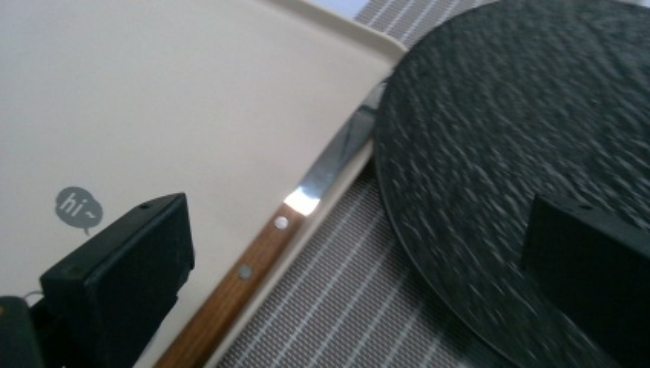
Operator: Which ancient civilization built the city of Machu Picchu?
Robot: The Inca built Machu Picchu.
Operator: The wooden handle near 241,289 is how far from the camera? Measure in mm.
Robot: 143 mm
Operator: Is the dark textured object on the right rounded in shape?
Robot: Yes, its visible edge is curved.
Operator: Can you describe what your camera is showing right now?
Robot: I see a knife lying along the edge of a cream-coloured tray, next to a round, dark, textured board on a grey woven surface, with my black gripper fingers at the sides.
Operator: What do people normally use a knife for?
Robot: A knife is normally used for cutting or spreading things.
